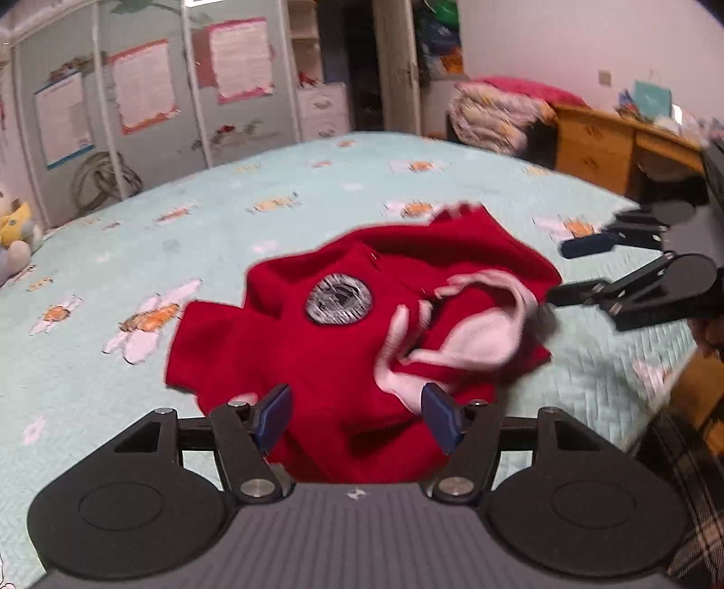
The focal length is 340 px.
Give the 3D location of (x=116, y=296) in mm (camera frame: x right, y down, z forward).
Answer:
(-438, -22, 503)

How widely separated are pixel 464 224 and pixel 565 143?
1440mm

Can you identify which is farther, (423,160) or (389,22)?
(389,22)

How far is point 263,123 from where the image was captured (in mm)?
2114

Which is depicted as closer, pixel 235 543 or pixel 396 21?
pixel 235 543

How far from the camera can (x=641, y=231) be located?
195 millimetres

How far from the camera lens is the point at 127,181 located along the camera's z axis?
1.867m

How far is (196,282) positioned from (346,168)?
26.22 inches

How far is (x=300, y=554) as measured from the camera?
45 mm

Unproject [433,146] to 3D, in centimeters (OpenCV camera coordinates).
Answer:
(31.0, -64.9, 121.8)

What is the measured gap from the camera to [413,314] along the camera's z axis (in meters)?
0.284

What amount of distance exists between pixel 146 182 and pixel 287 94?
1205 millimetres

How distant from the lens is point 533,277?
0.316 meters

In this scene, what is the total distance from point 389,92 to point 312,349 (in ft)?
11.258

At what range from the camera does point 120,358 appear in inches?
14.26

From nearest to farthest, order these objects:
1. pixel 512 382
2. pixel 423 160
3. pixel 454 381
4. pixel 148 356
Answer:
1. pixel 454 381
2. pixel 512 382
3. pixel 148 356
4. pixel 423 160

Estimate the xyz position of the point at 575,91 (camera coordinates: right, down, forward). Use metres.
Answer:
(1.349, -1.334, 1.420)

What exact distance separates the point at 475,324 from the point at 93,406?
41.9 cm

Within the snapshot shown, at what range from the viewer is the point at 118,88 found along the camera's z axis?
4.877 feet

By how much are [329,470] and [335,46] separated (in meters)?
4.143

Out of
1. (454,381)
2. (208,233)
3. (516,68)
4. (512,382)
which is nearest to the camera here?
(454,381)

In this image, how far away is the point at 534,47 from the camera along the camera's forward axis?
4.908 ft
